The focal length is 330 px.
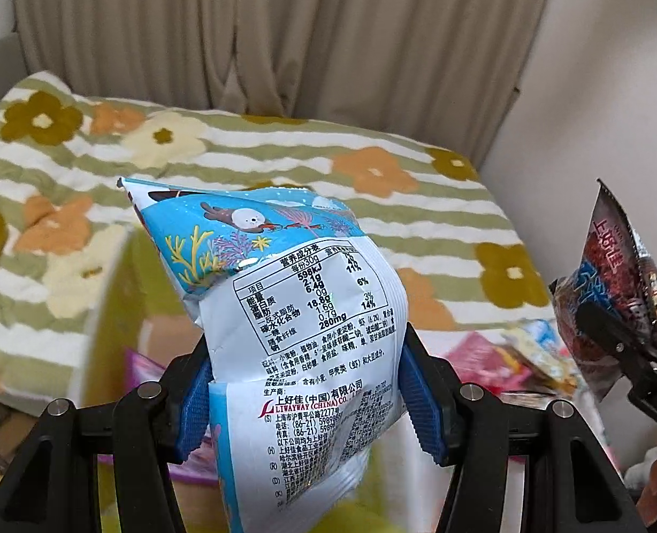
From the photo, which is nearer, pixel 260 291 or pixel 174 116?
pixel 260 291

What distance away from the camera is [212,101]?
3.753ft

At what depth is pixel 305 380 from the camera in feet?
0.267

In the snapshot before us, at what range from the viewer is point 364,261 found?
3.77 inches

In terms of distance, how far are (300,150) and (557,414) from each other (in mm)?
1042

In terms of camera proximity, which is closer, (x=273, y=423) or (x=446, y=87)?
(x=273, y=423)

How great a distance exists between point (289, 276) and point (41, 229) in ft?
2.701

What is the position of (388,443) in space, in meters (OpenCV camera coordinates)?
(0.054, 0.154, 0.254)

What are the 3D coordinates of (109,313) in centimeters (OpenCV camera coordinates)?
(-19.3, 4.5, 24.5)

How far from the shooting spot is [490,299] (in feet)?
2.570

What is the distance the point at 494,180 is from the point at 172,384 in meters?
1.517

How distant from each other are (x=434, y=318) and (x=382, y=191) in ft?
1.452

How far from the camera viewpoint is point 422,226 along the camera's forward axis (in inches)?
36.26

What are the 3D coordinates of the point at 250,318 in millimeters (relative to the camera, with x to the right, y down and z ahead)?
(-20, 14, 84)

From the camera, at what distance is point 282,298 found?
0.085 m

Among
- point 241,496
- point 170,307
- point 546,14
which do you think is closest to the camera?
point 241,496

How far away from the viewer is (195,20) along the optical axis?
33.75 inches

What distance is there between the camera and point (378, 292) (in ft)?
0.305

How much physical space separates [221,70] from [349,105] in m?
0.527

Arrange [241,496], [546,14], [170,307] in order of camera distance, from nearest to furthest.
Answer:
[241,496]
[170,307]
[546,14]

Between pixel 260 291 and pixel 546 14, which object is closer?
pixel 260 291

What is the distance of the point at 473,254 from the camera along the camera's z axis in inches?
34.73

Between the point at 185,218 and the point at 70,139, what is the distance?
3.379 ft
